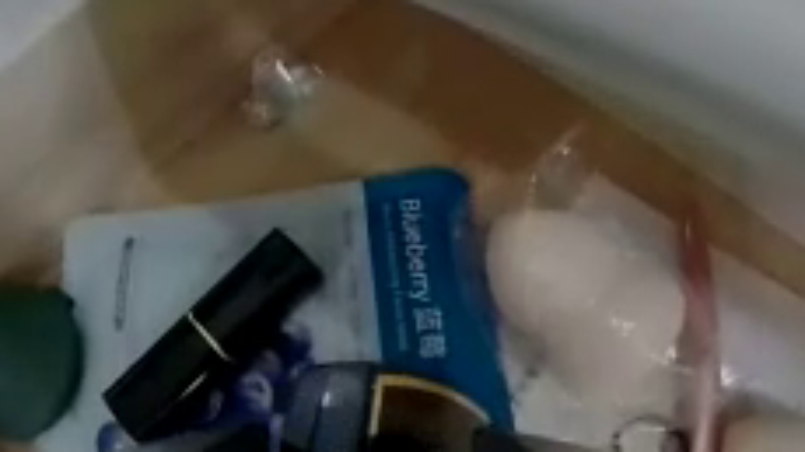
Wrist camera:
Operator: With the gripper opened to 4 cm, will the black lipstick at (208,327) fit between the fingers?
Robot: Yes.
Operator: How long would a straight line from the green sponge at (15,352) to the black lipstick at (208,327) be? (in centimeters) Roughly is fine.
Robot: 7
Operator: Where along the depth axis is the green sponge at (15,352), counting from the camera? (in centimeters) Roughly is fine.
Robot: 15
Operator: Estimate the distance between the camera and the black lipstick at (208,327). (in centimeters) Roughly is fine.
Robot: 14
